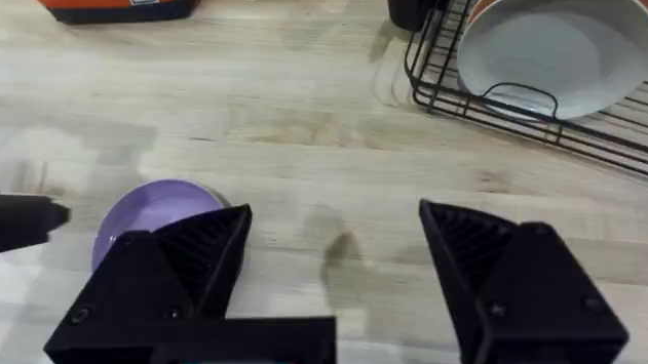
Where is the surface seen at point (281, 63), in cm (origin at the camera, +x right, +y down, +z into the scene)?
(-5.7, -16.3, 51.2)

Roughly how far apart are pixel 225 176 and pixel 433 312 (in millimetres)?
299

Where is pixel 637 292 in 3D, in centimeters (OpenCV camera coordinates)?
(33.8, 12.0, 40.1)

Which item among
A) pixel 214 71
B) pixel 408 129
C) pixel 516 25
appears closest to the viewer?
pixel 516 25

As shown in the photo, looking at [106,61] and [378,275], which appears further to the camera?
[106,61]

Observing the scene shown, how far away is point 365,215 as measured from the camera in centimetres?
45.2

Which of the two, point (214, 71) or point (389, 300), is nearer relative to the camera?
point (389, 300)

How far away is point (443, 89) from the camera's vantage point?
1.435 feet

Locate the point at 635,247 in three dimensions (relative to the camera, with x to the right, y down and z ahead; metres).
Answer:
(0.344, 0.073, 0.410)

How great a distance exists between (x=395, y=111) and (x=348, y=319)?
260 mm

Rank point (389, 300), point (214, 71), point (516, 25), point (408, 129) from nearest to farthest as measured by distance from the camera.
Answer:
point (516, 25)
point (389, 300)
point (408, 129)
point (214, 71)

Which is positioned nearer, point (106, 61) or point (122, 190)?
point (122, 190)

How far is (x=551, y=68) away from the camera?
0.39 meters

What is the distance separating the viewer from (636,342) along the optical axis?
39.1cm

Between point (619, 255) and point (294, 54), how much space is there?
18.11 inches

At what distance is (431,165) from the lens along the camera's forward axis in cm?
45.6

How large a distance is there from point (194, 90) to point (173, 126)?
0.189 ft

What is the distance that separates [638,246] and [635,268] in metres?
0.02

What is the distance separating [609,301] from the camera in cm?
40.2

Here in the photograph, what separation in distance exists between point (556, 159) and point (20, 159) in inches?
27.53

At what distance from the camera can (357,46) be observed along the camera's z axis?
0.51 metres

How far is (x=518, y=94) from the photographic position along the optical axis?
1.407ft

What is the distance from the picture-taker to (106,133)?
1.696 ft
